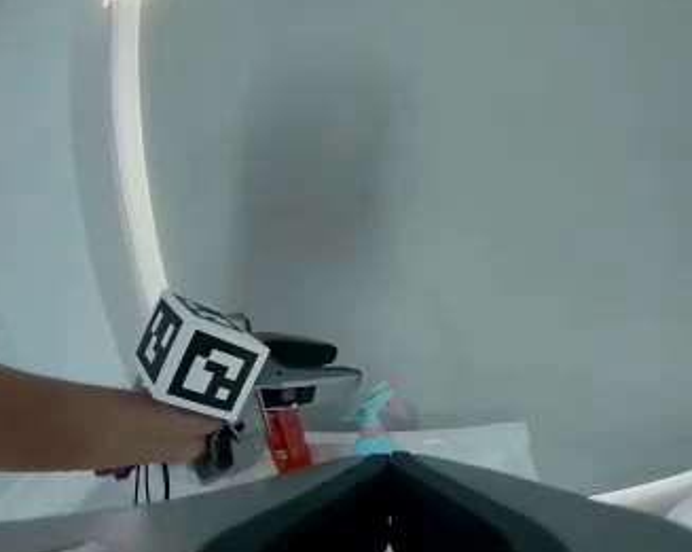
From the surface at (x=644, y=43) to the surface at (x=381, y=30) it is 48.1 centimeters.
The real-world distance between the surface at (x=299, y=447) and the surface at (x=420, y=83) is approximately 62.8 centimeters.
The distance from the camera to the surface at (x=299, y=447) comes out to 46.4 centimeters.
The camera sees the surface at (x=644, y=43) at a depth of 35.3 centimeters.
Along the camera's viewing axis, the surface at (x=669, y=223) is 40.9 centimeters out.
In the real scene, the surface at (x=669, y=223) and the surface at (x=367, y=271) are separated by 58.4 centimeters, point to point.
